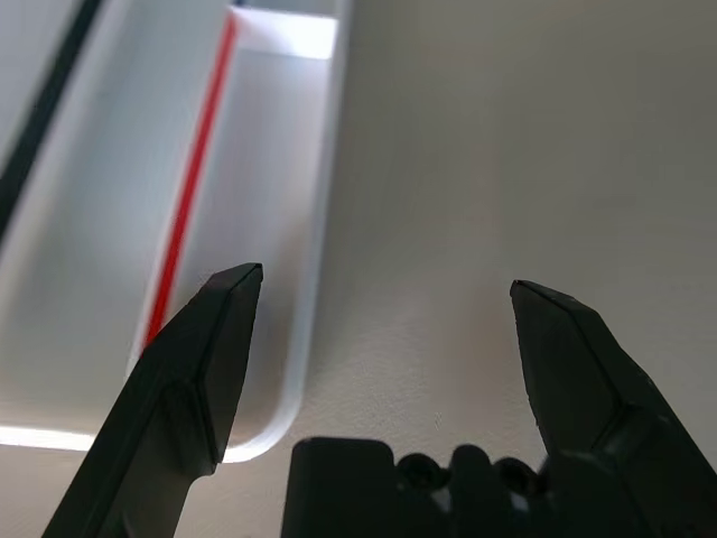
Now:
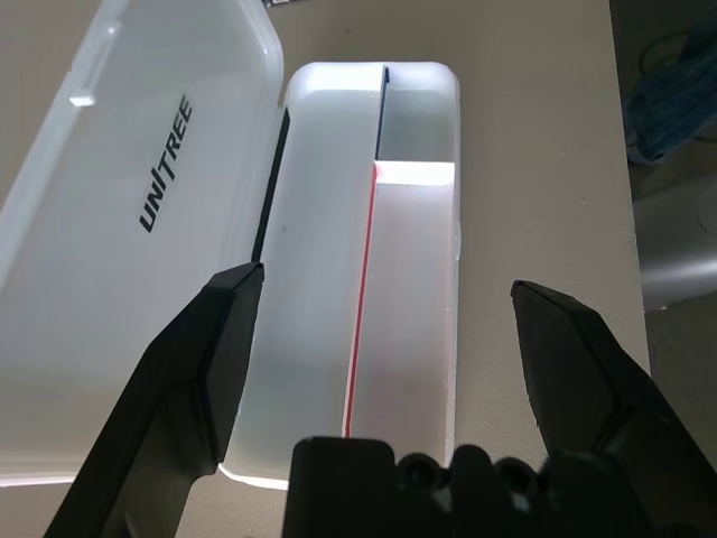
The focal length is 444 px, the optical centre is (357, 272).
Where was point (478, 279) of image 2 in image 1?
hidden
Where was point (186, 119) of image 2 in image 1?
out of view
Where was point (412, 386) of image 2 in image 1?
hidden
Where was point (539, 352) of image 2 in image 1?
on the gripper
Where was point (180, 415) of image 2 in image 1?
on the gripper
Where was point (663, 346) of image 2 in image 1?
hidden
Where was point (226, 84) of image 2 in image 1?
out of view
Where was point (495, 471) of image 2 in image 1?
on the gripper
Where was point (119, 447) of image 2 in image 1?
on the gripper
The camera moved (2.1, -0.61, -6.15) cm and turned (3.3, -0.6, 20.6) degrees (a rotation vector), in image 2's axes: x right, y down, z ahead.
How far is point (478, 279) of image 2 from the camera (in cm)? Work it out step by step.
Same point in image 1: hidden, so can't triangulate
Depth by eye ≈ 18.5 cm
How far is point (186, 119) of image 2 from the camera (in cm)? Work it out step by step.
Same point in image 1: out of view, so can't triangulate
Depth by eye ≈ 15.8 cm
